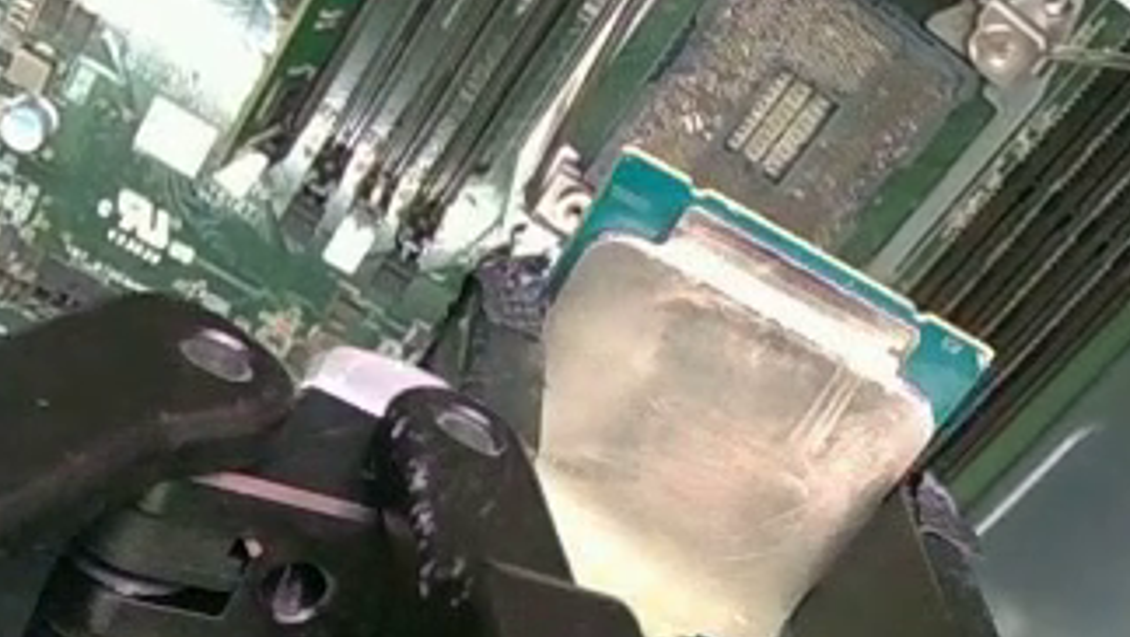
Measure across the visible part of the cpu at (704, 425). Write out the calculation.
Actual span ≈ 4.0 cm
Edges: (539, 331), (861, 515)
Span in the image = √((861 − 539)² + (515 − 331)²) = 371 px
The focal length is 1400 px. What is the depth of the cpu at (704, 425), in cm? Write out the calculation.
Depth = focal length × actual span / span in the image = 1400 × 4.0 / 371 = 15.1 cm
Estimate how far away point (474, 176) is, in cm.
27.1
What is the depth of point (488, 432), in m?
0.114
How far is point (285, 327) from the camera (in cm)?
29.1
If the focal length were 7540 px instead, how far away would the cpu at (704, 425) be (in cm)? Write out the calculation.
Depth = focal length × actual span / span in the image = 7540 × 4.0 / 371 = 81.3 cm
